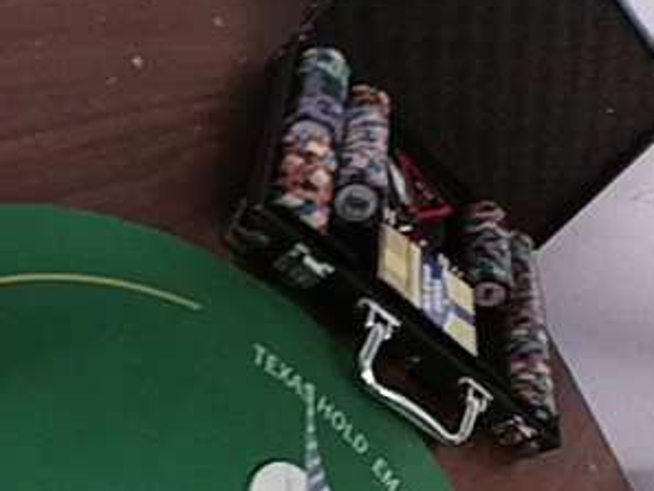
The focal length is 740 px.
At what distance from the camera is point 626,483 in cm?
66.5

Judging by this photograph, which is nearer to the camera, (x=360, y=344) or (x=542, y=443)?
(x=360, y=344)

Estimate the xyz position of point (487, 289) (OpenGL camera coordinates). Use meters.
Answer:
(0.120, -0.031, -0.546)

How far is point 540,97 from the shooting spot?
1.957 feet

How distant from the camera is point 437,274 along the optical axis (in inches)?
19.78

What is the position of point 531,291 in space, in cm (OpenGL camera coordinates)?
(16.3, -3.4, -57.7)

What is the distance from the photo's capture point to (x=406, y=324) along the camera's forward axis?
1.416 ft

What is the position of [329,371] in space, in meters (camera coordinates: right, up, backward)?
(0.001, -0.069, -0.403)

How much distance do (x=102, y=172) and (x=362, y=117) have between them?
20.9 cm

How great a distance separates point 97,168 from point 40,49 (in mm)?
80

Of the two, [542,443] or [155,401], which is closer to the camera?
[155,401]

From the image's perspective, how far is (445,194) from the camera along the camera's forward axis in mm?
592

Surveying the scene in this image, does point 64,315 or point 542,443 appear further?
point 542,443

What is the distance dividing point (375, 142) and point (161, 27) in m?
0.159

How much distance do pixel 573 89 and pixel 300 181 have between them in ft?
0.995

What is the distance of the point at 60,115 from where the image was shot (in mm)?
357

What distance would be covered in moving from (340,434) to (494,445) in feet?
0.557

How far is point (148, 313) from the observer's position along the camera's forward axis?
0.331 metres

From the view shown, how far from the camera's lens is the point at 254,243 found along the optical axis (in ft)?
1.301

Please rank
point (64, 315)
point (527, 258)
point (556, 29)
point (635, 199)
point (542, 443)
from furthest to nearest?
point (635, 199) → point (527, 258) → point (556, 29) → point (542, 443) → point (64, 315)

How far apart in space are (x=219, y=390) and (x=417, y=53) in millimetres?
333

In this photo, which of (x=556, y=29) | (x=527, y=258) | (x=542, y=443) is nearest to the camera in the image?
(x=542, y=443)

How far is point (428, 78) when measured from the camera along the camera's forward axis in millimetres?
572
